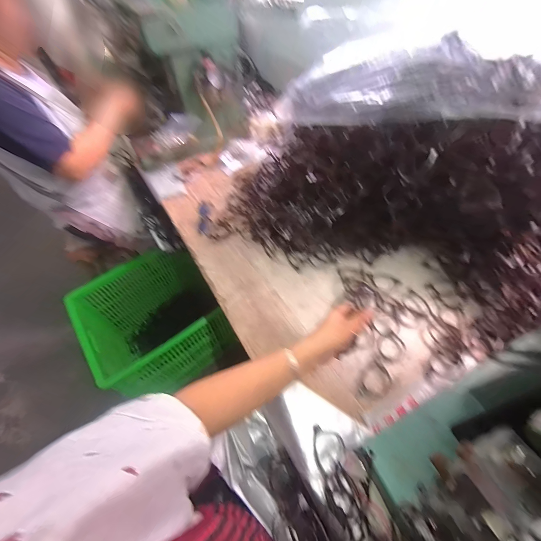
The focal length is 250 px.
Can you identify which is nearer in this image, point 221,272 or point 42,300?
point 221,272

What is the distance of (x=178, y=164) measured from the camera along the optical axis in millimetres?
1093

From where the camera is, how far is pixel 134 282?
1.522m

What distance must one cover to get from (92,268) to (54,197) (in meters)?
1.040

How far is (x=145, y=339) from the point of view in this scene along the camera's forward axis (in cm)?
168.1

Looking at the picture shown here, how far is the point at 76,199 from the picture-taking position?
1.087 meters

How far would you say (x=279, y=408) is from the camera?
461 mm

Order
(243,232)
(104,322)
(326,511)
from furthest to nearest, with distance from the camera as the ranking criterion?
(104,322) > (243,232) > (326,511)

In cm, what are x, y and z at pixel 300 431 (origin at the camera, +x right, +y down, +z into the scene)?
(5.1, 27.4, 43.2)

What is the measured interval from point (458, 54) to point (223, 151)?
91.7 cm

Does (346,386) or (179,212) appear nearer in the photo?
(346,386)

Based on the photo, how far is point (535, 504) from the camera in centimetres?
23.2

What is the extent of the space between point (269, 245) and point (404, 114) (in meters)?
0.430

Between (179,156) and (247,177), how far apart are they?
339mm

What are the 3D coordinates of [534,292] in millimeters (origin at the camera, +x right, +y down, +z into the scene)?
(596, 49, 573)

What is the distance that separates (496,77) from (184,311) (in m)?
1.750

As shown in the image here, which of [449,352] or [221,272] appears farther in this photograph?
[221,272]

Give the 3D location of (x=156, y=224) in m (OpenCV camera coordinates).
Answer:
(-0.564, -0.229, 1.262)

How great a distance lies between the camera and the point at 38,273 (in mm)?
2101

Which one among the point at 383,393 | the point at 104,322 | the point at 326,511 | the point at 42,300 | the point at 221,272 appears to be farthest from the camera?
the point at 42,300

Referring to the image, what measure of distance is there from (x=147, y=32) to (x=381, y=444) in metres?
1.270

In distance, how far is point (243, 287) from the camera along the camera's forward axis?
2.176 feet

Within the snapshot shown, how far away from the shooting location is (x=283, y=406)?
1.480 ft
